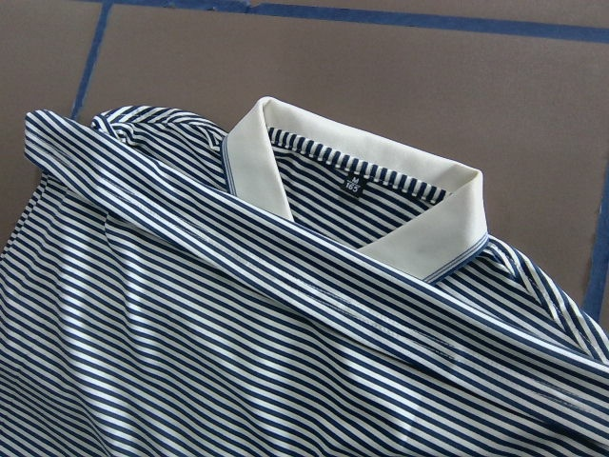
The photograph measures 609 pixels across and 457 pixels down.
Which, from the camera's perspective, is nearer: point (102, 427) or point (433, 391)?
point (433, 391)

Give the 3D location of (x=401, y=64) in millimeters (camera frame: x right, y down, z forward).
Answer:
(66, -113, 305)

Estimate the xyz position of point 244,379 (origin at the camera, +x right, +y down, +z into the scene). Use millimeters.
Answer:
(-40, 98, 282)

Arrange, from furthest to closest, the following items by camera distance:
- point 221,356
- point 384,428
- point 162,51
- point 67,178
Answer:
point 162,51, point 67,178, point 221,356, point 384,428

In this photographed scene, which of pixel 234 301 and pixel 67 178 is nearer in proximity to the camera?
pixel 234 301

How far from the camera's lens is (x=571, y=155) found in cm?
27.4

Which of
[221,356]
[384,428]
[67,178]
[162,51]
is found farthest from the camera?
[162,51]

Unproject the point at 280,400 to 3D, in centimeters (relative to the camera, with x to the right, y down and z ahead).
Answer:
(-1.6, 10.9, 27.7)

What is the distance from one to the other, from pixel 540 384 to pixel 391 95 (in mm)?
202

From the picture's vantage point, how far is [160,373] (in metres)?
0.297

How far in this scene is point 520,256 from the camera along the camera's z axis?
0.872 ft

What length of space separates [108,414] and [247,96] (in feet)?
0.792

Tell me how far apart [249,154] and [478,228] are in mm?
157

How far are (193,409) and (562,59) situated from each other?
33.1cm

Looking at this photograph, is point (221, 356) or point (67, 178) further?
point (67, 178)

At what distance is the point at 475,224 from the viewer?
26.9cm

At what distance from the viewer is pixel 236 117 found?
0.325 metres

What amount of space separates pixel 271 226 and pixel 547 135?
185 mm

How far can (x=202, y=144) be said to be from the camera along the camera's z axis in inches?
12.54

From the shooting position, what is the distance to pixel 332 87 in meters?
0.313

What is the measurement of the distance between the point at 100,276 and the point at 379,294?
19.7 cm

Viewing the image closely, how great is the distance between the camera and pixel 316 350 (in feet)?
0.915

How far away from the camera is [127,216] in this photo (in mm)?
306
